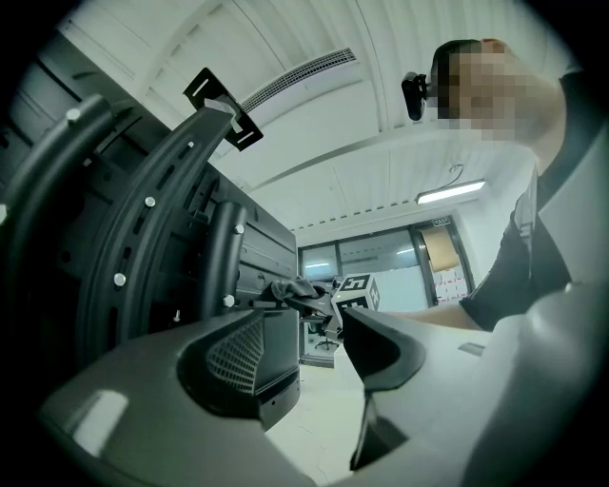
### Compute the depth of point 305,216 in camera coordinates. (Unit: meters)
2.925 meters.

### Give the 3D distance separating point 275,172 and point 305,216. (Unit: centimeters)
153.3 centimeters.

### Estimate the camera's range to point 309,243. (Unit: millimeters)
3539 millimeters.

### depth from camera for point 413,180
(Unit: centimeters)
190.1 centimeters.

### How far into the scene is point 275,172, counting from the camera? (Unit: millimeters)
1450 millimeters.

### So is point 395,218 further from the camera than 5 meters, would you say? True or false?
False.

